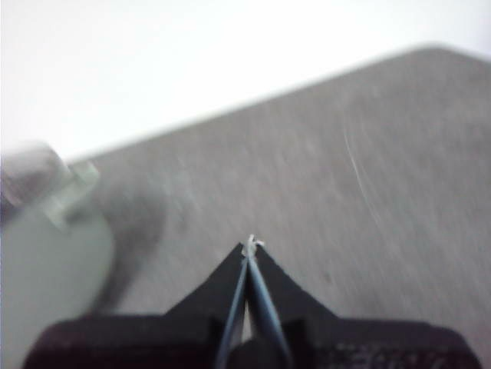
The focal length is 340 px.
Question: How far should I advance the hand so its fingertips are level with the pot at (45, 254)?
Answer: 15.3 centimeters

Question: Lateral offset direction of the pot at (45, 254) relative to the TCP: left or right?
Answer: left

